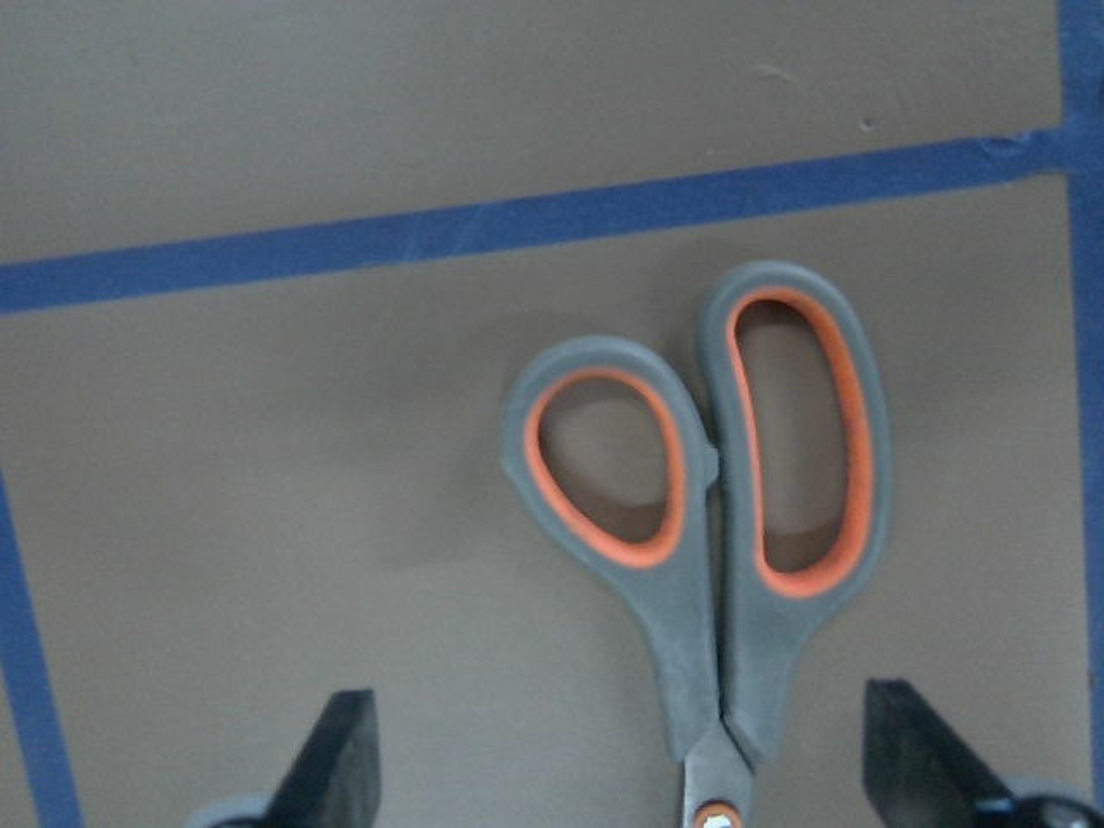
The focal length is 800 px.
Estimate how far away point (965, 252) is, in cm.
16.7
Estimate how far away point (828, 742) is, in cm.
18.2
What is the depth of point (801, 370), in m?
0.170
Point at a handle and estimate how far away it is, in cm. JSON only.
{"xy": [777, 608], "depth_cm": 16.8}
